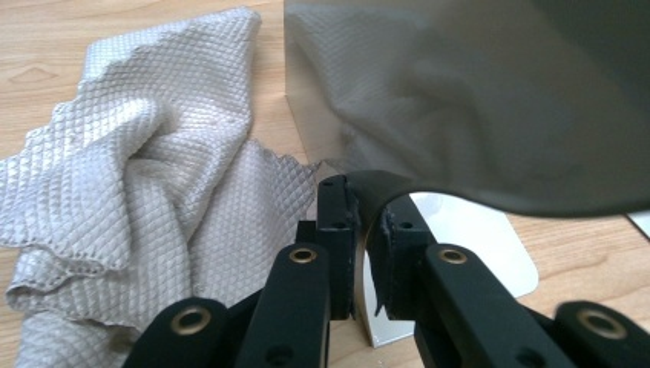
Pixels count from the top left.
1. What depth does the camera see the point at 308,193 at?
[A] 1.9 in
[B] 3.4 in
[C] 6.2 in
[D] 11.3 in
C
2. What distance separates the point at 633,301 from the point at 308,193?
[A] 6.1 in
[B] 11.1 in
A
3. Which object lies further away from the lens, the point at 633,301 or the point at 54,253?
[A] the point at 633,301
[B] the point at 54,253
A
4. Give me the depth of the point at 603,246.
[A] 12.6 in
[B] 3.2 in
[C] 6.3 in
C
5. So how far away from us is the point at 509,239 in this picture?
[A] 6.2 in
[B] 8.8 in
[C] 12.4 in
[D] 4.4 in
A
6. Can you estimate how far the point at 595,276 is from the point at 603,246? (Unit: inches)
0.7 in
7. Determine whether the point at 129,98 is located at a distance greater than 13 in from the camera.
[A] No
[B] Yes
A
